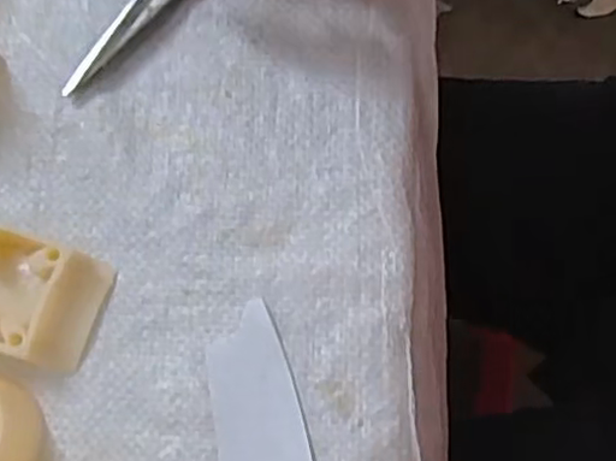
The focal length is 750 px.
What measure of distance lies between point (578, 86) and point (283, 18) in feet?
0.68

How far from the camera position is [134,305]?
297mm

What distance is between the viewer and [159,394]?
0.927ft

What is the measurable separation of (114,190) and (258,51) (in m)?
0.08

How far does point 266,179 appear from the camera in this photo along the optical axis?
1.011ft

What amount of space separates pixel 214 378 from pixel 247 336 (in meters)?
0.02

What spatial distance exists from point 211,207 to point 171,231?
0.060 feet

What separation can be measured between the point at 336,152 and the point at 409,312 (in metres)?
0.07

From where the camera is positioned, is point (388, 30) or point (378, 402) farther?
point (388, 30)

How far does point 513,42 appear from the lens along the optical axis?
114.6 centimetres

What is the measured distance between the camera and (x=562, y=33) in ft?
3.73

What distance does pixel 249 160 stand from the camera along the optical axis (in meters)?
0.31

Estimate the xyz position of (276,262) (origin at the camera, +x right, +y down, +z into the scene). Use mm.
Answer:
(-12, 13, 295)

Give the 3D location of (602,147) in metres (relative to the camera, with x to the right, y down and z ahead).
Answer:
(0.168, -0.047, 0.429)

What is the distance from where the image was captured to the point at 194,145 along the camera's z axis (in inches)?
12.40

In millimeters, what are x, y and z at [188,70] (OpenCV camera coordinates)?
(-50, -66, 326)

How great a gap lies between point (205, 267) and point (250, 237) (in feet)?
0.07

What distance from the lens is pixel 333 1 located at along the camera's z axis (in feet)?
1.09

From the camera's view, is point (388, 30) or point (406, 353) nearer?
point (406, 353)

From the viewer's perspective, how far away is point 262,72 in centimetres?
32.3
